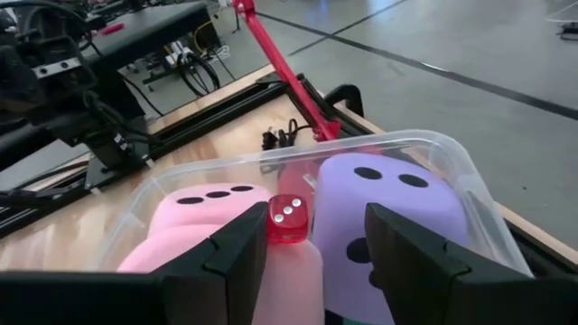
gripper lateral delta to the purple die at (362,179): right: 3 cm
